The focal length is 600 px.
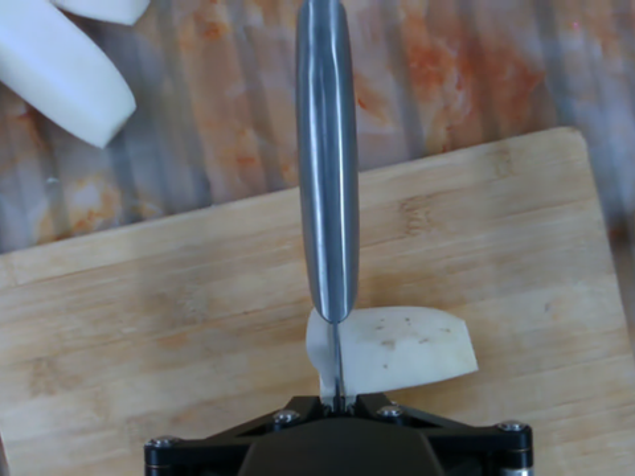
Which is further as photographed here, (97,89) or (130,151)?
(130,151)

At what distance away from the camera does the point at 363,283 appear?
0.309 metres

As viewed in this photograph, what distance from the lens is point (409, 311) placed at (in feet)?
0.881

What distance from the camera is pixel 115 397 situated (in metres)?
0.318

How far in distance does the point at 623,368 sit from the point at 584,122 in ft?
0.428

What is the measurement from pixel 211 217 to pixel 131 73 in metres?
0.094

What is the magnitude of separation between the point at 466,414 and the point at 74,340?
8.18 inches

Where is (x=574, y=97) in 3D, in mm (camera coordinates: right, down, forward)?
(138, -75, 316)

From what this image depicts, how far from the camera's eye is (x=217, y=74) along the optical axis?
331mm

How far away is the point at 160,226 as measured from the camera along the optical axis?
317mm

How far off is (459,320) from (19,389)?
232 mm

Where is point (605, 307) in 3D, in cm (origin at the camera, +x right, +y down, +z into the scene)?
(14.7, 3.5, 29.9)

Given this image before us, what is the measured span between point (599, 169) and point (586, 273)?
0.191ft

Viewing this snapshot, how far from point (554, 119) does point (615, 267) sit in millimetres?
86

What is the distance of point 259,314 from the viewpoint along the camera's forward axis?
312mm

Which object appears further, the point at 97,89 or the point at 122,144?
the point at 122,144

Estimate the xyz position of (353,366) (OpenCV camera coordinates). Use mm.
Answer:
(16, 56, 256)

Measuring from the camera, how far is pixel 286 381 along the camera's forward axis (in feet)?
1.021

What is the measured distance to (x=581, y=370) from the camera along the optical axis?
0.986 ft

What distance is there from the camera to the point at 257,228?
31.3 cm

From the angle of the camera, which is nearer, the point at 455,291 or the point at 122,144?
the point at 455,291
